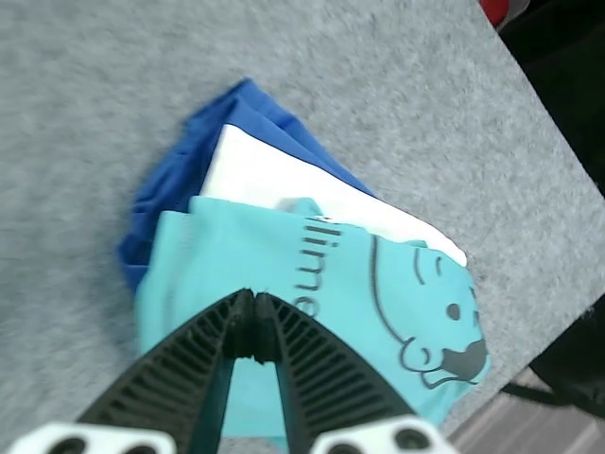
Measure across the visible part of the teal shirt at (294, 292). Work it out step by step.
Physical span ~ 18.3 cm
Opposite edges: (151, 257), (482, 338)
Span in pixels = sqrt((482 - 151)**2 + (338 - 257)**2) = 341 px
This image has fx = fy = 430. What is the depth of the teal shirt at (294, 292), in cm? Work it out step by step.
Depth = focal length * physical span / span in pixels = 430 * 18.3 / 341 = 23.1 cm
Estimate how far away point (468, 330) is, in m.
0.24
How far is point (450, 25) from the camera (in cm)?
31.7
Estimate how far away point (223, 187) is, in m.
0.24
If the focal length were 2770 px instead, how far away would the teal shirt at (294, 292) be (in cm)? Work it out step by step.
Depth = focal length * physical span / span in pixels = 2770 * 18.3 / 341 = 148.7 cm
